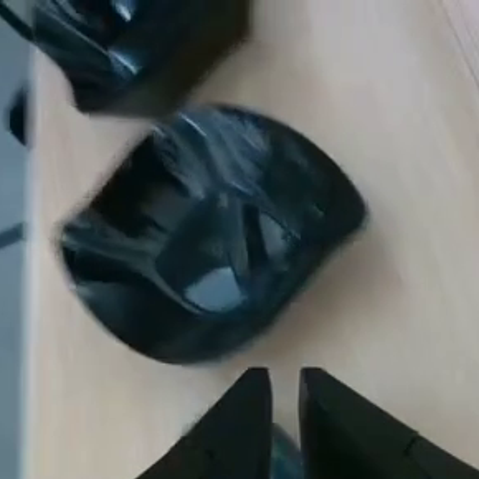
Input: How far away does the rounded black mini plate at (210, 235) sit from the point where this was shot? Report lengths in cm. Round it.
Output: Approximately 18 cm.
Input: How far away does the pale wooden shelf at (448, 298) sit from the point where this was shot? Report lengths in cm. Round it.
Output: Approximately 16 cm.
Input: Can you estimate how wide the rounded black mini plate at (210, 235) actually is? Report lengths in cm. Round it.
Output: Around 9 cm across.
